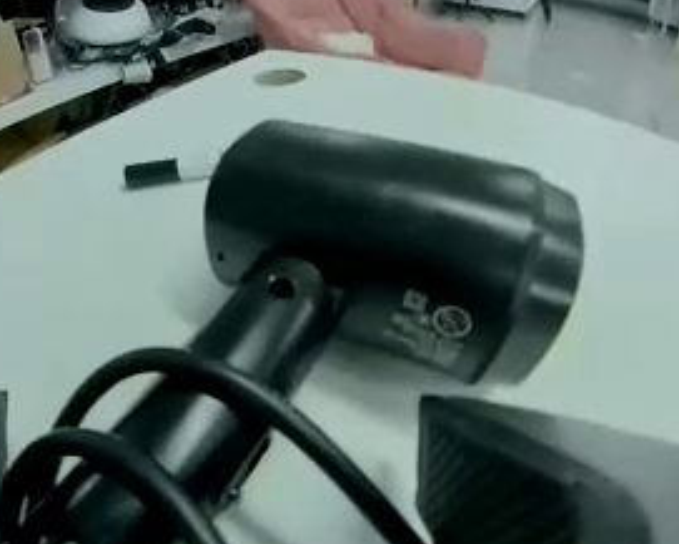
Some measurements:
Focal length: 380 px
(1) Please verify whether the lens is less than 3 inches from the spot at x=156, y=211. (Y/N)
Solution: N
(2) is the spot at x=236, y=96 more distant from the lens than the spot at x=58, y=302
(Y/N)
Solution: Y
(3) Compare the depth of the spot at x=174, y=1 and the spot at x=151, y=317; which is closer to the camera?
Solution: the spot at x=151, y=317
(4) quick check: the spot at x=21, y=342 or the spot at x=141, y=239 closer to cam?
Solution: the spot at x=21, y=342
